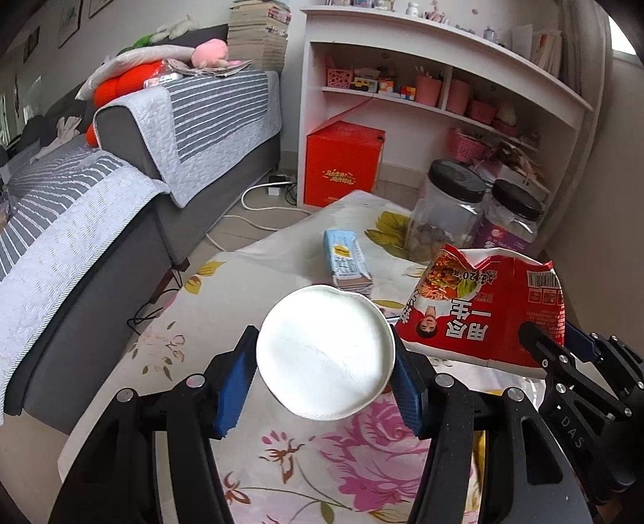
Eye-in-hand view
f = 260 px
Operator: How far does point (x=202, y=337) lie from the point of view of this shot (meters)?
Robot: Its depth is about 0.281 m.
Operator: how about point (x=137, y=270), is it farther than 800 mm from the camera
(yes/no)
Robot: no
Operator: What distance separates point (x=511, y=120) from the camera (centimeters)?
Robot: The camera is 68.8 cm from point (x=511, y=120).
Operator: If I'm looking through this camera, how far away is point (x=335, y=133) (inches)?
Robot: Point (x=335, y=133) sits about 34.1 in away.
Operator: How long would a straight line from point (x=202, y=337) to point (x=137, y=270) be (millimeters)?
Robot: I get 371 mm.
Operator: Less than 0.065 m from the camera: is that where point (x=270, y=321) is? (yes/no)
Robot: no
